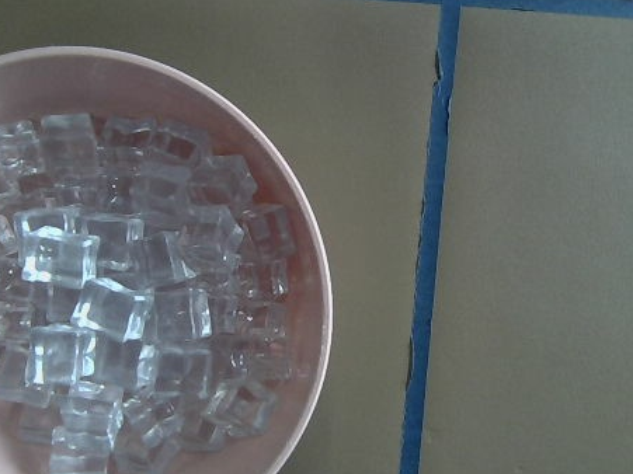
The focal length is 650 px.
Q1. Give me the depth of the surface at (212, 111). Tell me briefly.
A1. The camera is separated from the surface at (212, 111) by 26.5 cm.

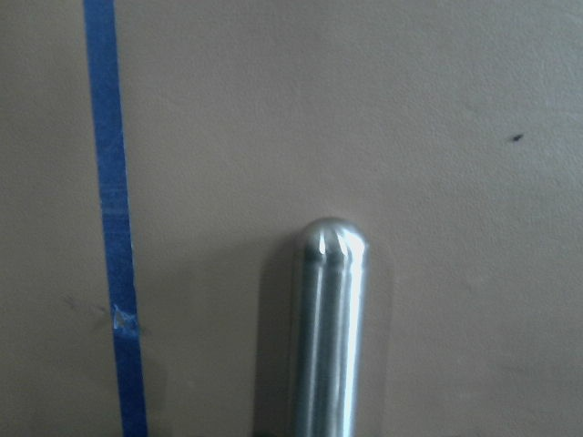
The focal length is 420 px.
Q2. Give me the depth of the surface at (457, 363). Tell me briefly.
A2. The camera is separated from the surface at (457, 363) by 15.9 cm.

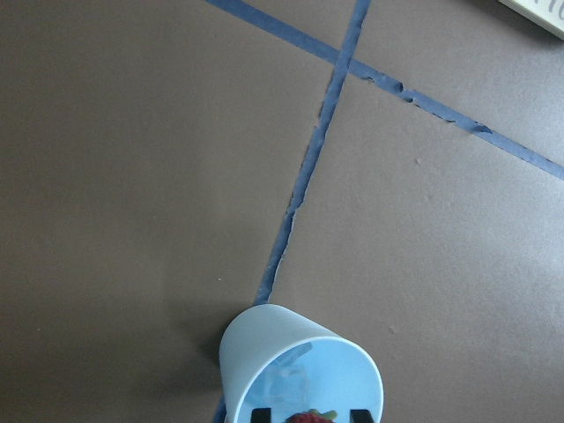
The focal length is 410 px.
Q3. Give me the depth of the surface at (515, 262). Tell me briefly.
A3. The camera is separated from the surface at (515, 262) by 33.9 cm.

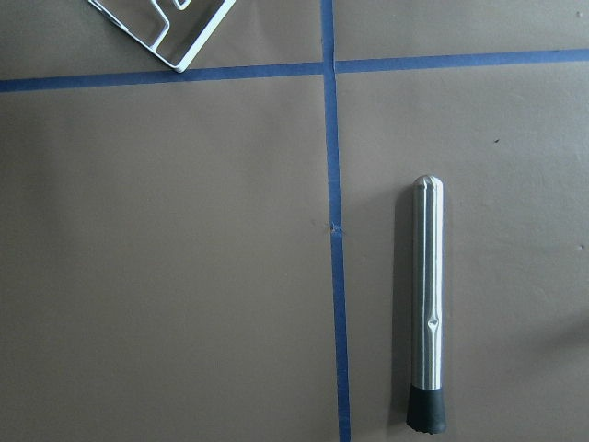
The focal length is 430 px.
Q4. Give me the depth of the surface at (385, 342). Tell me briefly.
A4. The camera is separated from the surface at (385, 342) by 36.8 cm.

